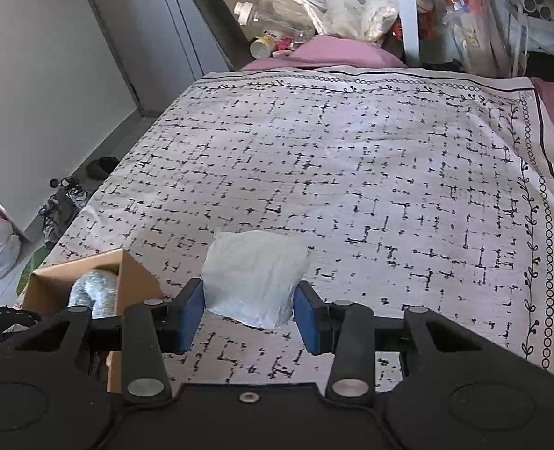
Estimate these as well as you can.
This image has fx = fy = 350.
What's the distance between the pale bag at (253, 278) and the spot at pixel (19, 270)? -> Best guess: 147.1 cm.
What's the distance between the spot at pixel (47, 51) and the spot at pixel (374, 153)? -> Best guess: 145.6 cm.
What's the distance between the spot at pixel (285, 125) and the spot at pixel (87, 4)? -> Best guess: 142.8 cm.
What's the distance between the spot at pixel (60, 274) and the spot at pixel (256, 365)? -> Best guess: 25.3 cm.
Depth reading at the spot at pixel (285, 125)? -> Roughly 57.7 cm from the viewpoint.
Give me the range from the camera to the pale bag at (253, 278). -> Around 13.5 cm.
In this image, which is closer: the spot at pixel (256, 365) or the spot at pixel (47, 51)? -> The spot at pixel (256, 365) is in front.
